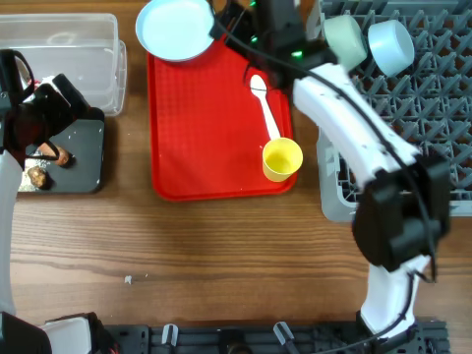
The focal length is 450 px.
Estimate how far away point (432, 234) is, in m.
0.505
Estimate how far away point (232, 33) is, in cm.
72.3
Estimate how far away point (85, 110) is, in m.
0.685
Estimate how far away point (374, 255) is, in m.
0.522
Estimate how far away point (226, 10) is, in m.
0.723
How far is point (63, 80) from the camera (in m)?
0.680
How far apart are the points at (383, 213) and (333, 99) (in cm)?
15.6
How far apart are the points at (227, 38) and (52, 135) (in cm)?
31.5
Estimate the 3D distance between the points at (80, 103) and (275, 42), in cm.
30.5
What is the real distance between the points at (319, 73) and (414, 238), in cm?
23.0
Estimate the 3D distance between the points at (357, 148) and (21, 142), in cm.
38.3
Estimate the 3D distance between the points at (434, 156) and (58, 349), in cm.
50.0
